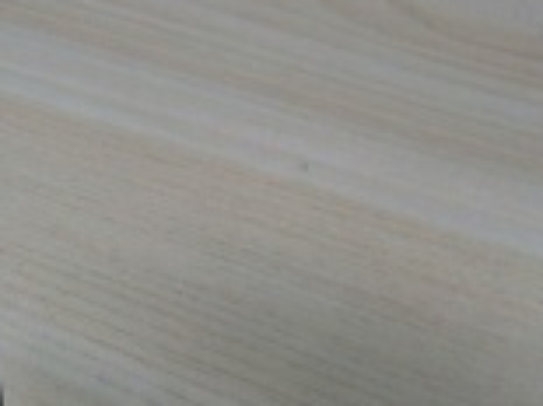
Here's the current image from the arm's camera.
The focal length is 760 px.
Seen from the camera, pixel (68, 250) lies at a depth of 19 cm.
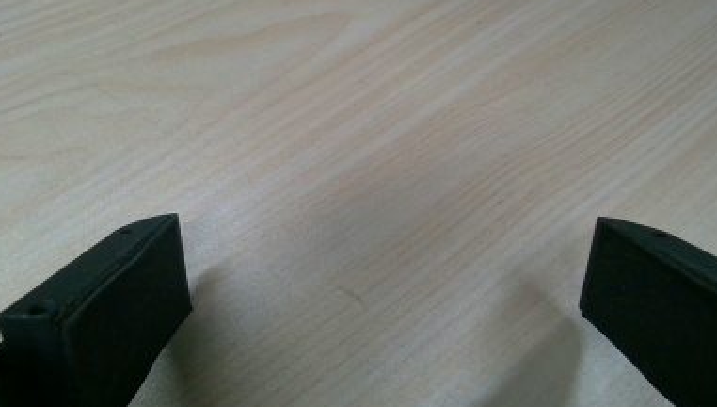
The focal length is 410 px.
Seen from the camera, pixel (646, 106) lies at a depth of 19 cm.
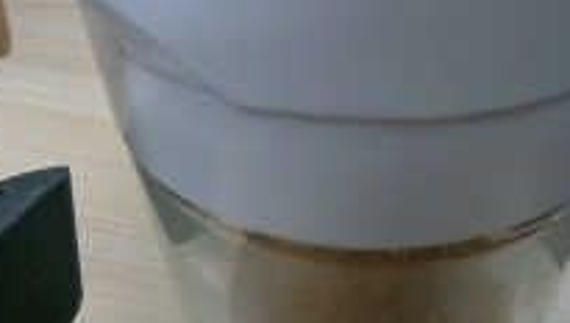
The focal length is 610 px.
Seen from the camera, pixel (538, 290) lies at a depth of 9 cm.
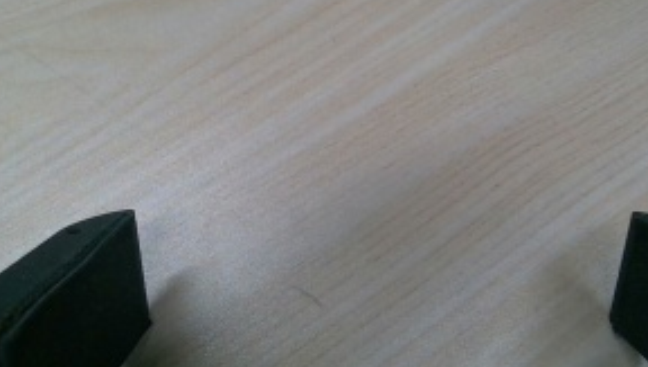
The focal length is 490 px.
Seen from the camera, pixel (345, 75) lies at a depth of 18 cm.
